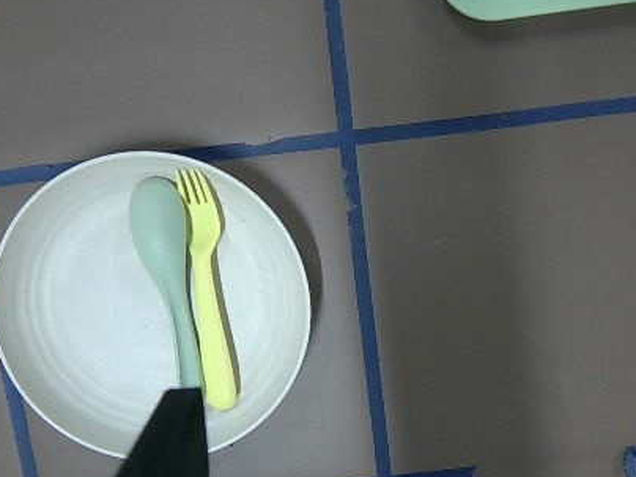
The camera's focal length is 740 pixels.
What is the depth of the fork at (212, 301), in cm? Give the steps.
Physical size ≈ 15.4 cm
Edge pixels: (195, 170), (227, 408)
Size in the image = √((227 − 195)² + (408 − 170)²) = 240 px
Distance from the camera = focal length × physical size ÷ size in the image = 740 × 15.4 ÷ 240 = 47.5 cm
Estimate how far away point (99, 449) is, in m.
0.474
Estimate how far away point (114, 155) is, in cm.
43.9
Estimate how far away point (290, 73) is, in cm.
46.1
